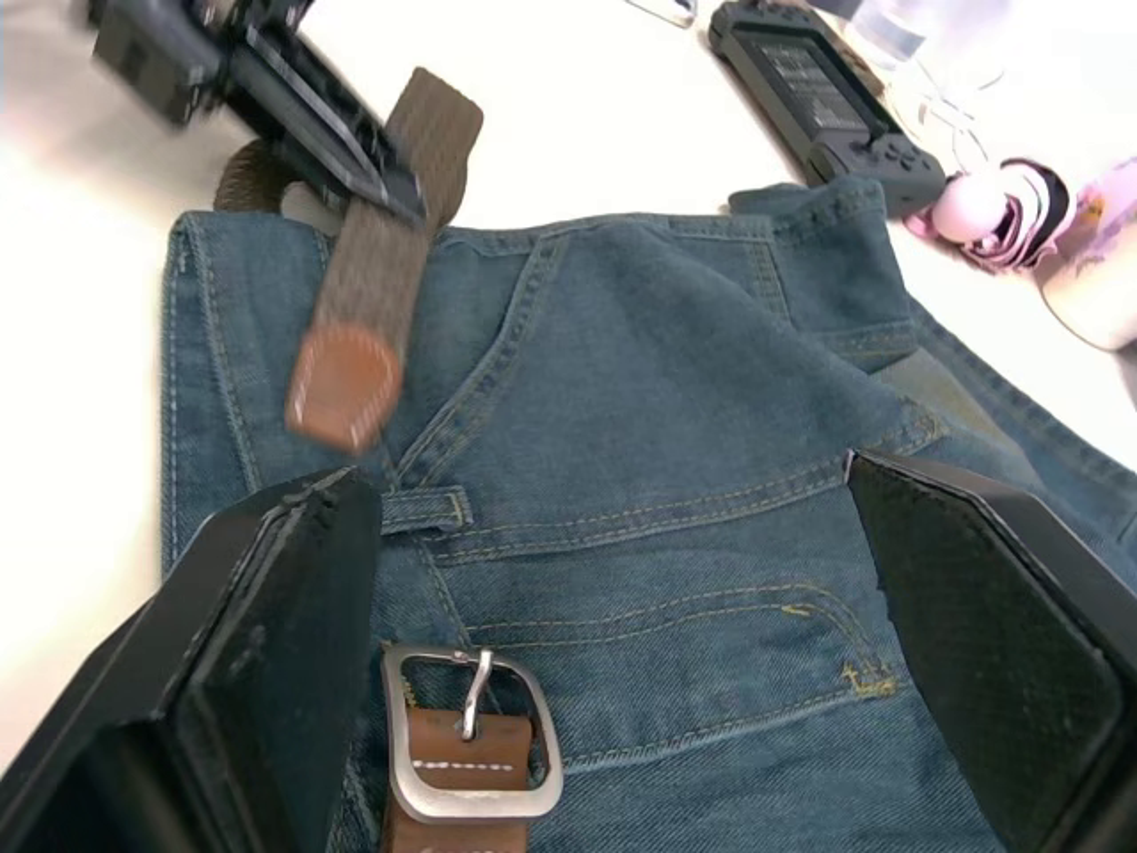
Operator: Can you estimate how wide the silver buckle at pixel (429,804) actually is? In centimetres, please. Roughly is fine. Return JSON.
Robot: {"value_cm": 4}
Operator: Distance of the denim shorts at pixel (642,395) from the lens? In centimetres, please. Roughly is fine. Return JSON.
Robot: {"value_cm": 25}
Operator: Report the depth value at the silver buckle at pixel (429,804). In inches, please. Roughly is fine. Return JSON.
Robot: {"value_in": 5}
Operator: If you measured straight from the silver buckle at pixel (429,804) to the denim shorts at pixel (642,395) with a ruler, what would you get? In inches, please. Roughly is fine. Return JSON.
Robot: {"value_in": 6}
